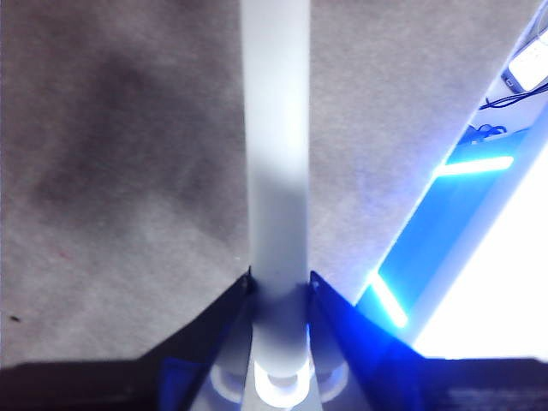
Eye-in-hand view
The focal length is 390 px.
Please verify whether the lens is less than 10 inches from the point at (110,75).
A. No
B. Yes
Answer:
B. Yes
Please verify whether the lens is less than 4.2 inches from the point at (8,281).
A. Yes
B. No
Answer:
B. No
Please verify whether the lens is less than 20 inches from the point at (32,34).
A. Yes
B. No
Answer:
A. Yes
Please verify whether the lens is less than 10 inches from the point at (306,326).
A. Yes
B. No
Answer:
A. Yes
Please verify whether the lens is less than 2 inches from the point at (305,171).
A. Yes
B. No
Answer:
B. No
